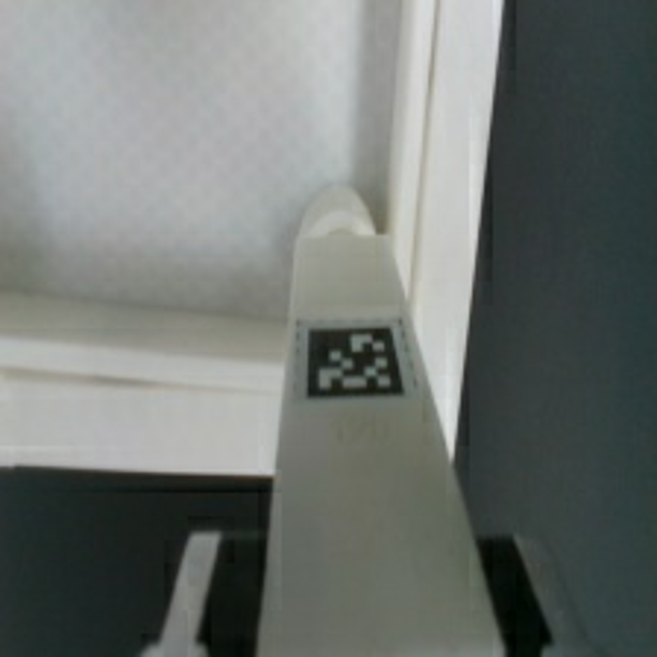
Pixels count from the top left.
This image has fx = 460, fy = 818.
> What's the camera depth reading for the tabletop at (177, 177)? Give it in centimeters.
Depth: 18.7 centimeters.
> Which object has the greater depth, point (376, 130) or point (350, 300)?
The farther one is point (376, 130).
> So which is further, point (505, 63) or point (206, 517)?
The more distant is point (206, 517).
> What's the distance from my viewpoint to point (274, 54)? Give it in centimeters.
Estimated at 17.9 centimeters.
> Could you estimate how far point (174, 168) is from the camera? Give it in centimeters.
Roughly 18.6 centimeters from the viewpoint.
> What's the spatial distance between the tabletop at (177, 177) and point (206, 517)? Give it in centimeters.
Roughly 9.2 centimeters.
